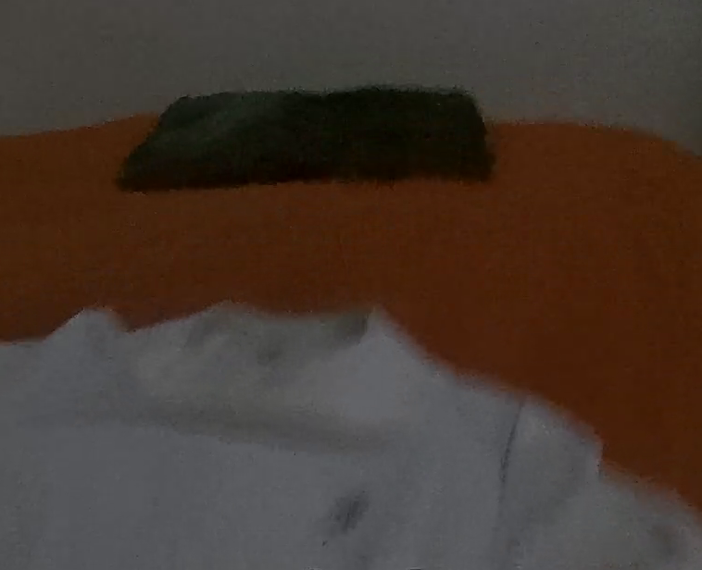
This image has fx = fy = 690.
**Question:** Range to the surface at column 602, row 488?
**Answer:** 0.389 meters

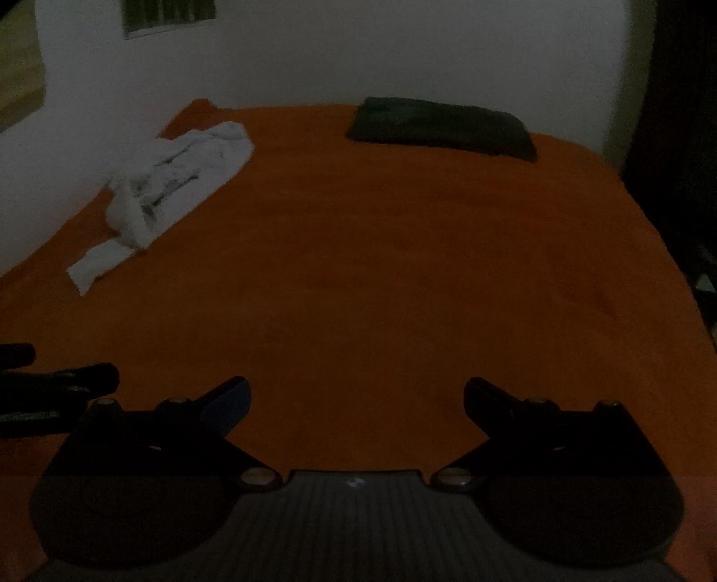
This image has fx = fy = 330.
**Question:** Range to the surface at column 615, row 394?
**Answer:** 0.341 meters

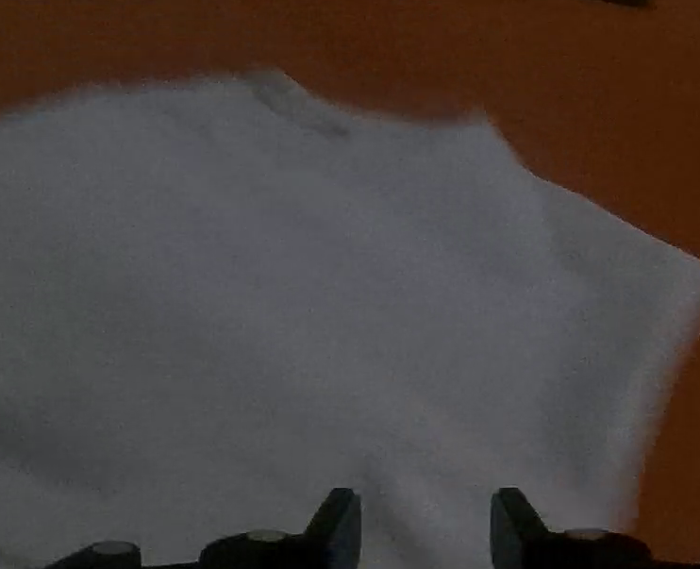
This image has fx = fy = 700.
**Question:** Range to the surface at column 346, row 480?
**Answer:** 0.222 meters

